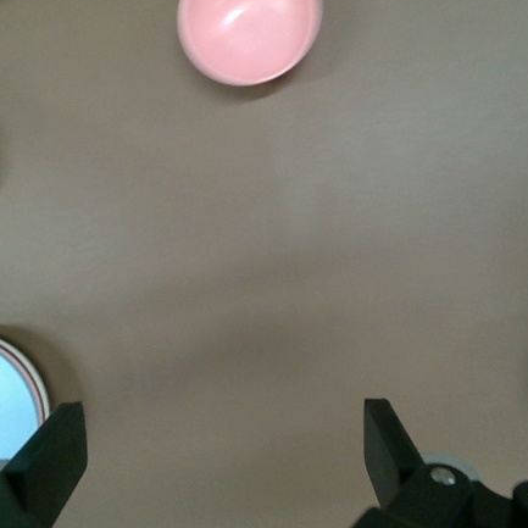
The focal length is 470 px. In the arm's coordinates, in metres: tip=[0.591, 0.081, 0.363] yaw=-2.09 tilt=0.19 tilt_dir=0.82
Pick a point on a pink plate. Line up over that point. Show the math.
Pink plate: pixel (249, 10)
Going straight down, the gripper lands at: (304, 267)
Gap right in the picture ≈ -0.054 m
Gap up in the picture ≈ 0.273 m
Picture right, in the arm's axes = (cos(yaw), sin(yaw)) = (cos(-2.09), sin(-2.09)) = (-0.496, -0.868)
Picture up, in the arm's axes = (-sin(yaw), cos(yaw)) = (0.868, -0.496)
Move = gap right × picture right + gap up × picture up = -0.054 × (-0.496, -0.868) + 0.273 × (0.868, -0.496) = (0.264, -0.089) m
Goal = tip + move = (0.591, 0.081) + (0.264, -0.089) = (0.855, -0.008) m
Length of the move = √(0.264² + (-0.089)²) = 0.279 m
Lined up before moving (within 0.02 m)? 0.279 ≥ 0.02, so no
